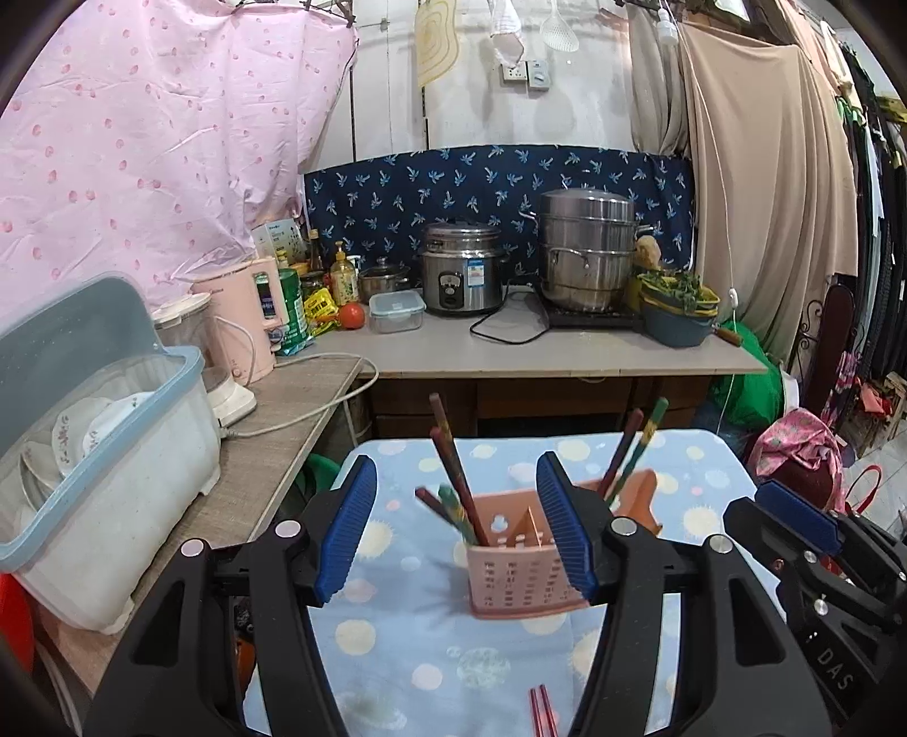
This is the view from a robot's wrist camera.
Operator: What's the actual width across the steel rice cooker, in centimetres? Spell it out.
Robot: Twenty-two centimetres.
